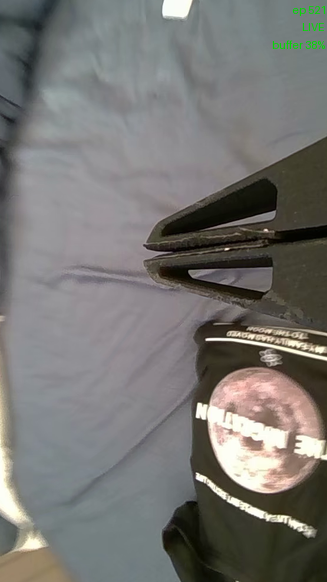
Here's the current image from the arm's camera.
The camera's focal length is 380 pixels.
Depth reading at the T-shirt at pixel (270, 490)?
40.4 cm
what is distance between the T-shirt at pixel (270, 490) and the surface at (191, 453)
14.8 cm
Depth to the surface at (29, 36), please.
76.6 cm
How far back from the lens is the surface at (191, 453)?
53.2 cm
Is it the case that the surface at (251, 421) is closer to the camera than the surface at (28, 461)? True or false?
True
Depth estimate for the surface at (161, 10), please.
54.4 cm
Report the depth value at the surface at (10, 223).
93.3 cm
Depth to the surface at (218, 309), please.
47.1 cm
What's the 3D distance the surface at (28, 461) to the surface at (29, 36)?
89.4 cm
